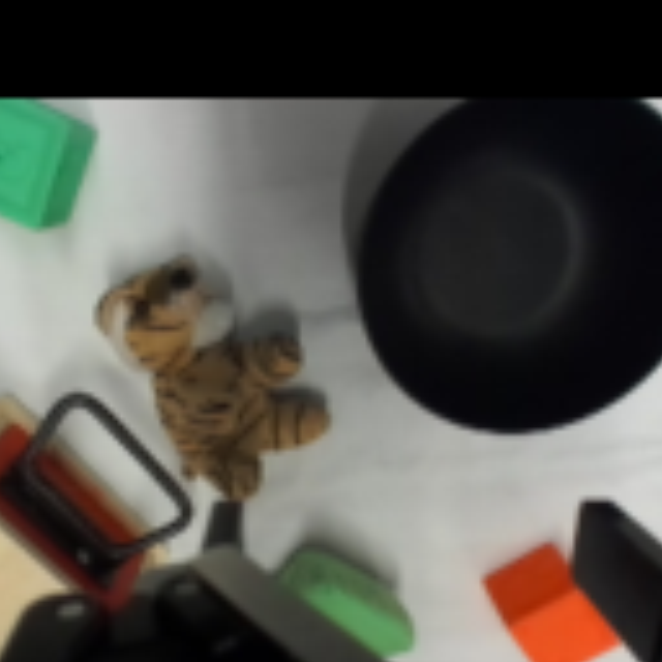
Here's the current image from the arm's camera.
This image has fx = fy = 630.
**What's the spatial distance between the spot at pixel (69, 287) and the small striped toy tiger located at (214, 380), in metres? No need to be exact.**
roughly 0.12 m

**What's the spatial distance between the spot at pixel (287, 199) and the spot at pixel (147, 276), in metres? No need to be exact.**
roughly 0.09 m

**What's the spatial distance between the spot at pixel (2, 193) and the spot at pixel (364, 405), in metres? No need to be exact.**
roughly 0.24 m

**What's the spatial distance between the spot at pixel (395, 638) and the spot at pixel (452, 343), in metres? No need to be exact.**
roughly 0.19 m

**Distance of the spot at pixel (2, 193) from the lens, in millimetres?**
roughly 318 mm

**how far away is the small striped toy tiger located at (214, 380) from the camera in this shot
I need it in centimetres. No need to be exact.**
roughly 34 cm

